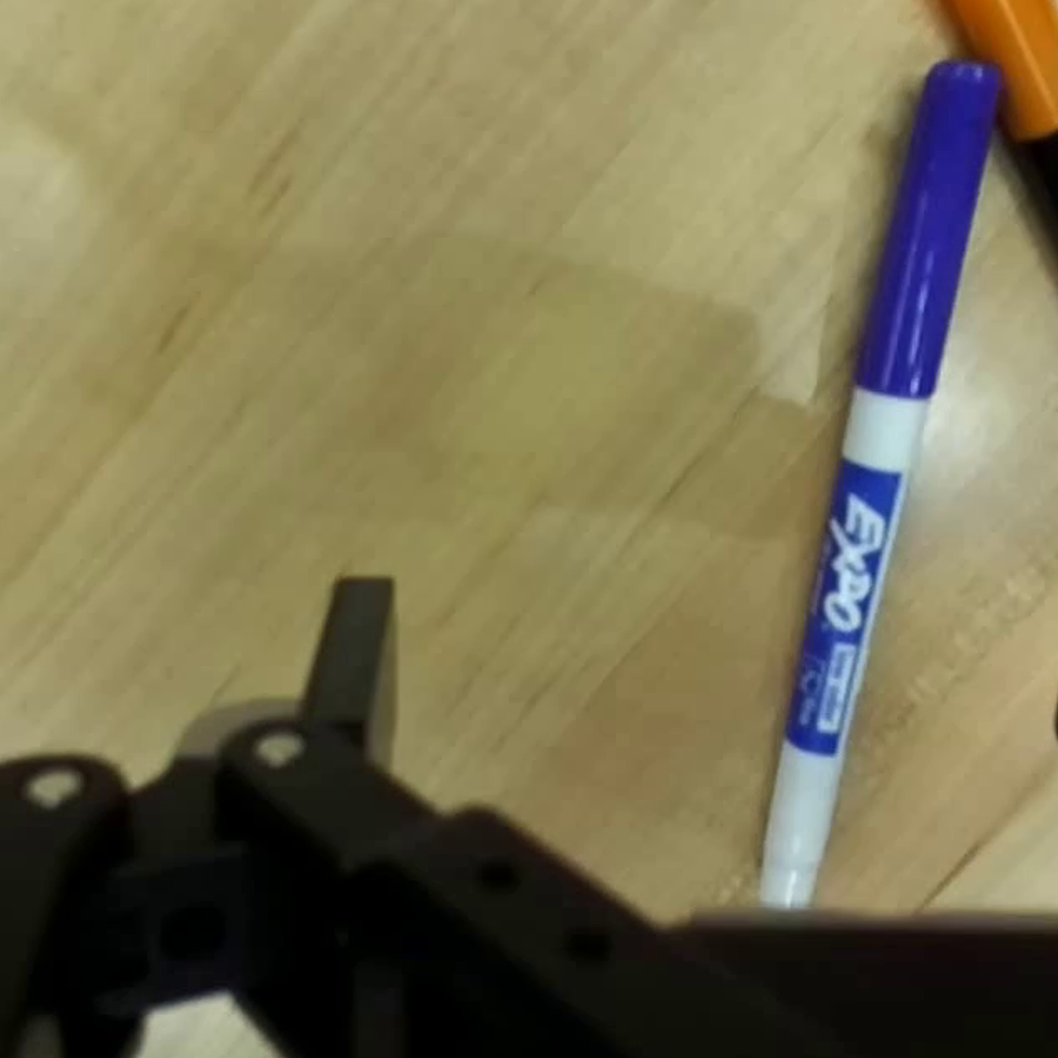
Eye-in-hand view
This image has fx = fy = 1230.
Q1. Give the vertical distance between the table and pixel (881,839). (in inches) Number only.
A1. 0.0

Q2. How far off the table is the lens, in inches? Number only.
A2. 6.8

